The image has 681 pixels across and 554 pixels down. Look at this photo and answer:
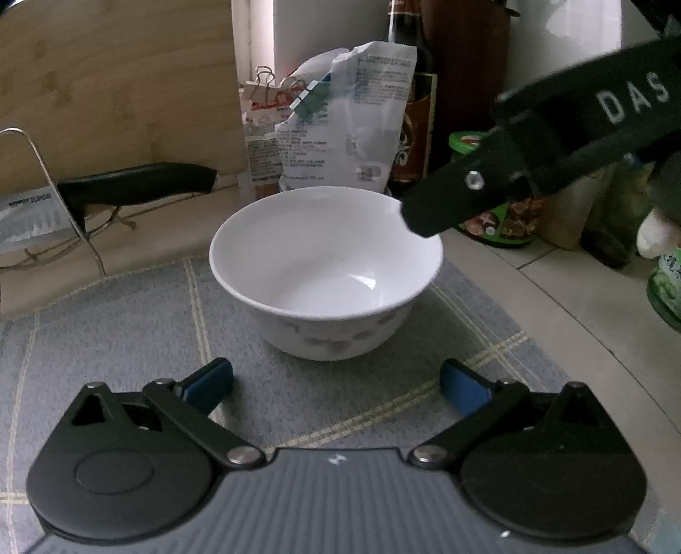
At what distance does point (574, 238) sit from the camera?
9.50 inches

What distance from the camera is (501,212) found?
0.23m

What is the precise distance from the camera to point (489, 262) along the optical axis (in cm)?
22.9

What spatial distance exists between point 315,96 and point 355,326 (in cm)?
20.1

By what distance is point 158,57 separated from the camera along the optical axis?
0.17 meters

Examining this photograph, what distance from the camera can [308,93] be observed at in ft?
0.72

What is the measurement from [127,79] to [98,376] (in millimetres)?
218

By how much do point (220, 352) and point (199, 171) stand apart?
0.437ft

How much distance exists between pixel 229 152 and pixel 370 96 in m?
0.12

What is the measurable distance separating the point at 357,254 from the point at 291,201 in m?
0.05

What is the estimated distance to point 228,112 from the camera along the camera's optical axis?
21.5 centimetres

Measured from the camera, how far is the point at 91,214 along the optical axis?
0.19 metres

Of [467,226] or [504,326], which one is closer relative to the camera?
[504,326]

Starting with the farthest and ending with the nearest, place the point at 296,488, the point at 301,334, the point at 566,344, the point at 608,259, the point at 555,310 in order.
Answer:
the point at 608,259 > the point at 555,310 > the point at 566,344 > the point at 301,334 > the point at 296,488

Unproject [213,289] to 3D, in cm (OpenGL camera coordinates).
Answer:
(-8.2, -0.3, -20.2)

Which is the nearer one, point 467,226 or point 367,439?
point 367,439

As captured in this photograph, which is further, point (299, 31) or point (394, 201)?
point (299, 31)

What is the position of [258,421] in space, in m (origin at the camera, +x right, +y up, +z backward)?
(-0.036, -0.063, -0.133)

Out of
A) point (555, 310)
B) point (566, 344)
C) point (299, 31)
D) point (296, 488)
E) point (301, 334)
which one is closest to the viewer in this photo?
point (296, 488)

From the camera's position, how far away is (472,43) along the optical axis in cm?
23.3

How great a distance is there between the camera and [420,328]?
17.6 centimetres

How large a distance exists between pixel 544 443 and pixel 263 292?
0.15 metres

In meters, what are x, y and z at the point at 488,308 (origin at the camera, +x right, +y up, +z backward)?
(0.099, -0.015, -0.189)
